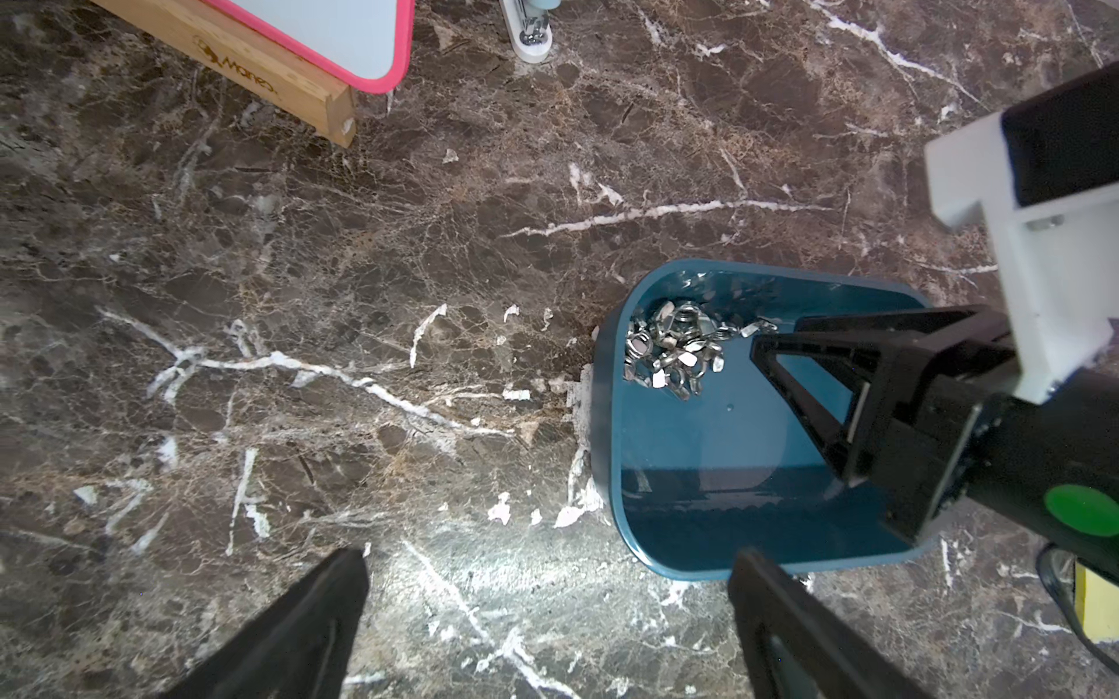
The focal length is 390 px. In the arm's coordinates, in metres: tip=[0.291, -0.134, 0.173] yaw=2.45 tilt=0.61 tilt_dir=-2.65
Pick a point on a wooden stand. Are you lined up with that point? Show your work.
Wooden stand: pixel (211, 37)
Where the gripper would land if it went straight down: (481, 457)
Error right in the image ≈ -0.126 m
Error up in the image ≈ 0.185 m
Image right, in the arm's axes = (cos(yaw), sin(yaw)) = (cos(2.45), sin(2.45)) = (-0.770, 0.638)
Image up, in the arm's axes = (-sin(yaw), cos(yaw)) = (-0.638, -0.770)
Move = error right × image right + error up × image up = -0.126 × (-0.770, 0.638) + 0.185 × (-0.638, -0.770) = (-0.021, -0.223) m
New position = tip + move = (0.291, -0.134) + (-0.021, -0.223) = (0.270, -0.357) m
Distance to move = √((-0.021)² + (-0.223)²) = 0.224 m
Lined up (within 0.02 m)? 0.224 ≥ 0.02, so no
